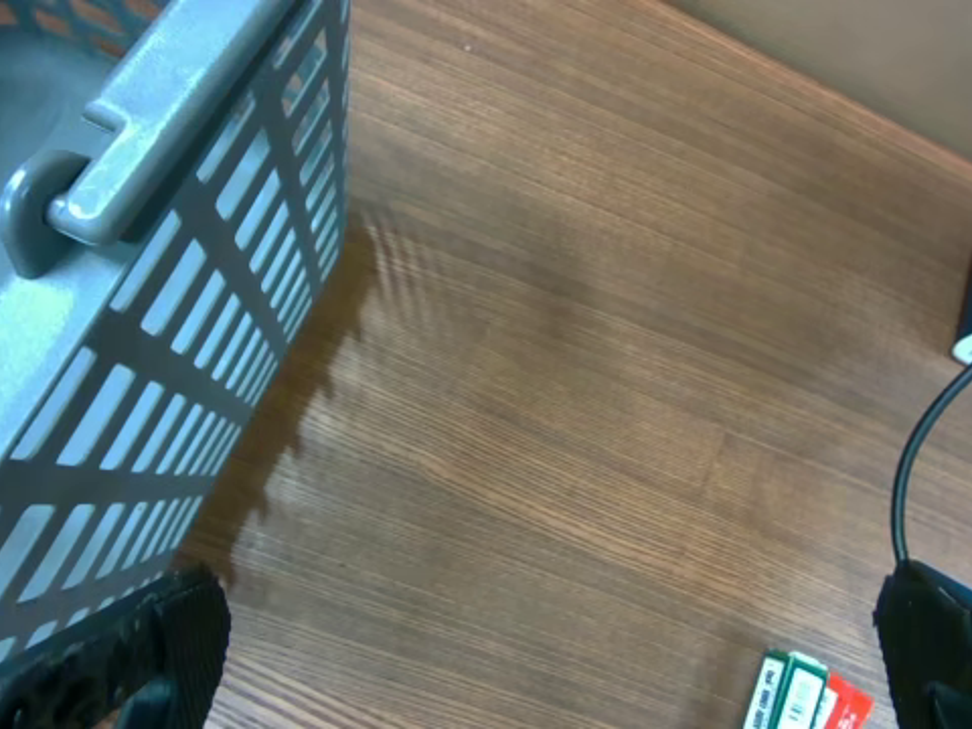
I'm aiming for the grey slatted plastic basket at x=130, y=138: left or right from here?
Left.
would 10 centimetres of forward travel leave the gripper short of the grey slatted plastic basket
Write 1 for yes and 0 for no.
0
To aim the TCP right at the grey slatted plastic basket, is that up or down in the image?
Up.
